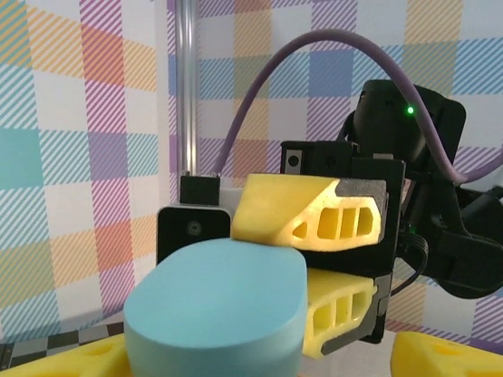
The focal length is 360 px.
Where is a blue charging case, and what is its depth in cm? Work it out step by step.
Position in the image: (215, 317)
Edge pixels: (125, 335), (303, 335)
Apparent size = 303 − 125 = 178 px
Physical size ≈ 3.6 cm
Depth = focal length × physical size ÷ apparent size = 360 × 3.6 ÷ 178 = 7.3 cm
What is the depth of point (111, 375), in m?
0.07
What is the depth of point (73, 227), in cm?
62.4
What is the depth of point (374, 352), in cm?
58.6
